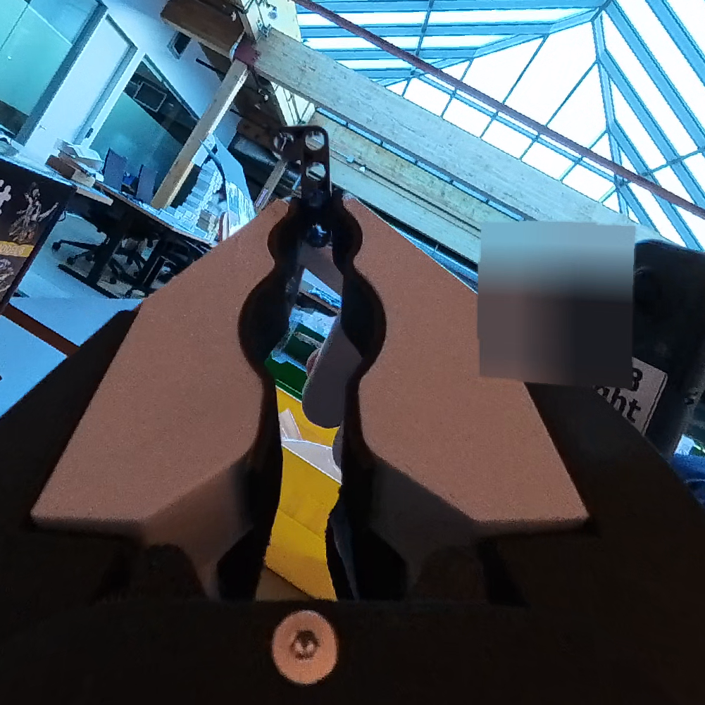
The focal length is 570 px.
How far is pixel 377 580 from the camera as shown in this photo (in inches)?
8.48

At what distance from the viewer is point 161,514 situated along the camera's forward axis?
0.223 feet

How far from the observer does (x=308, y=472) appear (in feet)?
1.745

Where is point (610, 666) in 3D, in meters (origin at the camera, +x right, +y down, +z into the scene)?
(0.022, 0.026, 0.056)

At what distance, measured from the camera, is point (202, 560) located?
7.6 centimetres

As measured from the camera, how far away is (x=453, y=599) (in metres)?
0.062

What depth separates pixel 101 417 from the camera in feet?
0.254

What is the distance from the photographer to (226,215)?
52.24 inches

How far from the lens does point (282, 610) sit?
2.27 inches

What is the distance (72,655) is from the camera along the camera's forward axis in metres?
0.054
